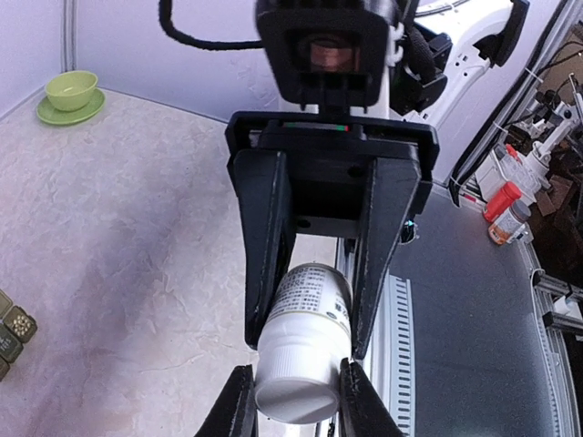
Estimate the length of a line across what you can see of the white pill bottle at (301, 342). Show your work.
Actual span: about 3.0 cm
Endpoints: (261, 333), (350, 355)
Span in the image = sqrt((350 - 261)^2 + (355 - 333)^2) = 92 px
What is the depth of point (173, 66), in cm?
63.7
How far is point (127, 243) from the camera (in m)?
0.387
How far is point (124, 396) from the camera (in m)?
0.266
